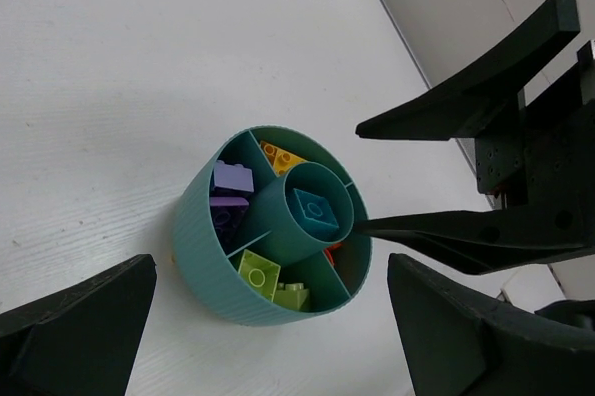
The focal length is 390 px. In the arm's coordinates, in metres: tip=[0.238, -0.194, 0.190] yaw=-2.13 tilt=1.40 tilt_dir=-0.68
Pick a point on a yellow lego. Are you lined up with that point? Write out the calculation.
Yellow lego: at (282, 159)
Spot straight below the gripper: (138, 337)
Offset right in the image ≈ 0.073 m
Offset up in the image ≈ 0.138 m
Image right, in the arm's axes = (cos(yaw), sin(yaw)) = (cos(-2.13), sin(-2.13)) = (-0.531, -0.848)
Image up, in the arm's axes = (-sin(yaw), cos(yaw)) = (0.848, -0.531)
Move = offset right · image right + offset up · image up = 0.073 · (-0.531, -0.848) + 0.138 · (0.848, -0.531) = (0.078, -0.135) m
Goal = tip + move = (0.238, -0.194) + (0.078, -0.135) = (0.316, -0.329) m
Length of the move = √(0.078² + (-0.135)²) = 0.156 m
Lined up (within 0.02 m)? 0.156 ≥ 0.02, so no
